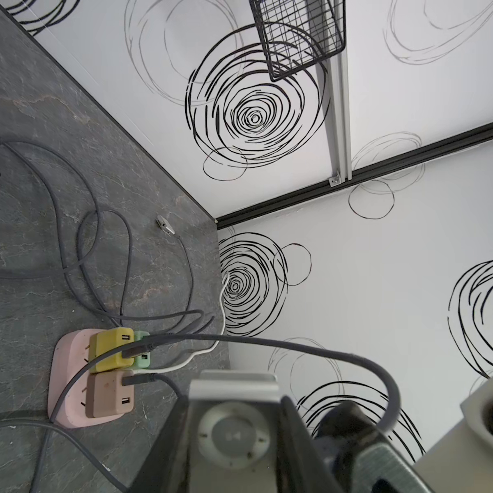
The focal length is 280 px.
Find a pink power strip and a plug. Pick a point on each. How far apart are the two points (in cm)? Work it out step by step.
Pink power strip: pixel (71, 351), depth ~ 30.5 cm
Plug: pixel (110, 396), depth ~ 29.1 cm
Gap in the image plane ~ 6.3 cm
Depth gap = 30.5 - 29.1 = 1.4 cm
Total distance = sqrt(gap in the image plane**2 + depth gap**2) = sqrt(6.3**2 + 1.4**2) = 6.5 cm
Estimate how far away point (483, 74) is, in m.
0.58
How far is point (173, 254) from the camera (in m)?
0.60
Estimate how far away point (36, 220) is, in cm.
33.2
